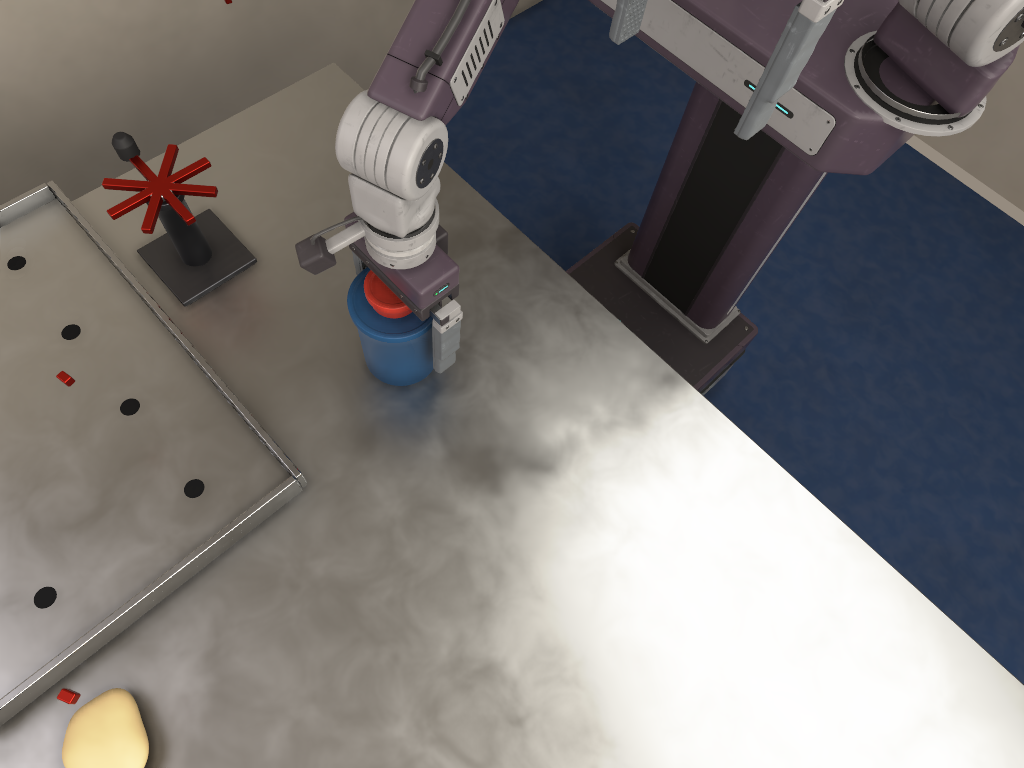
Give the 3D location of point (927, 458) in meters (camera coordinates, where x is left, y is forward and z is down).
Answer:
(-1.013, 1.701, 0.182)

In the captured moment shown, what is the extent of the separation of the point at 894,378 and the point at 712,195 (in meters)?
0.897

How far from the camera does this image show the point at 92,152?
5.118ft

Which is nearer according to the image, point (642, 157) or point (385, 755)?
point (385, 755)

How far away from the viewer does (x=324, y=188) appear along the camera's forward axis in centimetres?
90.4

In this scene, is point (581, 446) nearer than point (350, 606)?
No

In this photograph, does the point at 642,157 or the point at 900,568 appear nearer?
the point at 900,568

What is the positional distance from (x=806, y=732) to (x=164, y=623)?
2.042ft

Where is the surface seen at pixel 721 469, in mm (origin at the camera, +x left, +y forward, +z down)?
(-234, 780, 96)

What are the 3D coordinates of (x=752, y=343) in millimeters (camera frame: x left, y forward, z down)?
(-621, 1803, -105)

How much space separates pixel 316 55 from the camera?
1.813 metres

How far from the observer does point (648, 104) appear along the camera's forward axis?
2147mm

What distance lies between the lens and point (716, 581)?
0.725m

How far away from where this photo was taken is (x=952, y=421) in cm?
175.2

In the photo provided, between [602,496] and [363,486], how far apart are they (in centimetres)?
25.6

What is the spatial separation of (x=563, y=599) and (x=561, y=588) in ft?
0.036

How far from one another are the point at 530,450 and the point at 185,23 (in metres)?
1.335

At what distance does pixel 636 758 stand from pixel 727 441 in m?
0.344

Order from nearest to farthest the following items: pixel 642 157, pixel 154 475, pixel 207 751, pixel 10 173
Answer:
pixel 207 751 < pixel 154 475 < pixel 10 173 < pixel 642 157

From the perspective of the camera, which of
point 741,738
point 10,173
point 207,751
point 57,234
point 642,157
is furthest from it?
point 642,157

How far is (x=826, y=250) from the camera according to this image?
6.418 feet

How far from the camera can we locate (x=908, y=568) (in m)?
1.577

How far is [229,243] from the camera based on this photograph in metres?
0.846
